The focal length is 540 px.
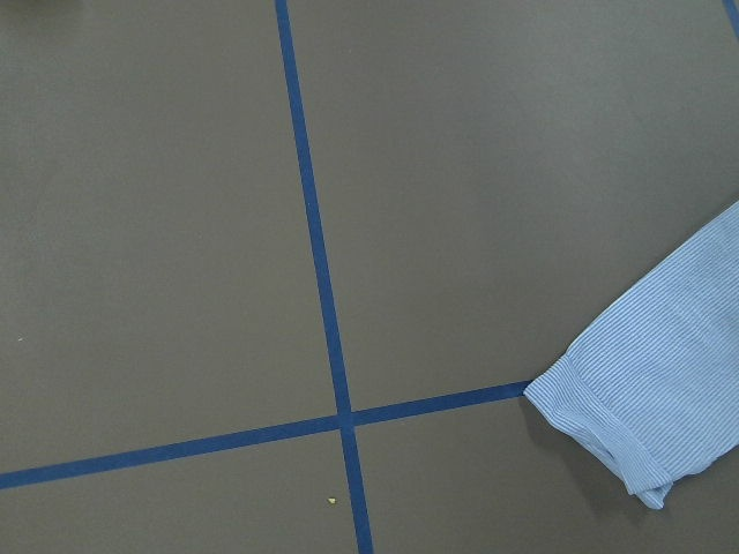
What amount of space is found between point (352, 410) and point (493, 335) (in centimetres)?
11.7

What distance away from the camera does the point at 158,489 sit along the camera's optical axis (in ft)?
1.19

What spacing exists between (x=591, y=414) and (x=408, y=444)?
0.434ft

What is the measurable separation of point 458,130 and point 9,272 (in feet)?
1.18

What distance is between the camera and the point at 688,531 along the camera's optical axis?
0.37 m

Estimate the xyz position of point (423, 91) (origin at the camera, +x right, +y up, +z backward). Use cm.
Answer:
(4.4, 15.6, -44.5)

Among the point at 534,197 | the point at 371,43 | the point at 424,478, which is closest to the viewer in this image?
the point at 424,478

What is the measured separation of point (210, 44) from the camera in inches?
17.61

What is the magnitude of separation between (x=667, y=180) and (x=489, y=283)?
0.574 ft

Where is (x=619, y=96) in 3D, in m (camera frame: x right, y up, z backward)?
(0.210, 0.155, -0.453)

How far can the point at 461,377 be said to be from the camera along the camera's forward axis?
0.39 metres

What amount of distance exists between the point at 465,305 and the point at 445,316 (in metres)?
0.02

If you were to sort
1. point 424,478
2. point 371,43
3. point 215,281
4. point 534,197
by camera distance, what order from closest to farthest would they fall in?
point 424,478 < point 215,281 < point 534,197 < point 371,43

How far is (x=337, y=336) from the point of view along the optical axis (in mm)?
393

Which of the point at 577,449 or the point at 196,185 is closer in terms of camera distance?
the point at 577,449

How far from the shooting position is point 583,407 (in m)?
0.38

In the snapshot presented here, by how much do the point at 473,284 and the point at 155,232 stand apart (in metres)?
0.24

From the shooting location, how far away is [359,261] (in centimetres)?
40.8

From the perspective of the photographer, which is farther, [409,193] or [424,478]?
[409,193]

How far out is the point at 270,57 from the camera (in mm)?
447

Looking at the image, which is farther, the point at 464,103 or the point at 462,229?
the point at 464,103

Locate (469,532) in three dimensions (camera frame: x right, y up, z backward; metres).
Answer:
(0.067, -0.172, -0.365)

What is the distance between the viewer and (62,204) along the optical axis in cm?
40.8
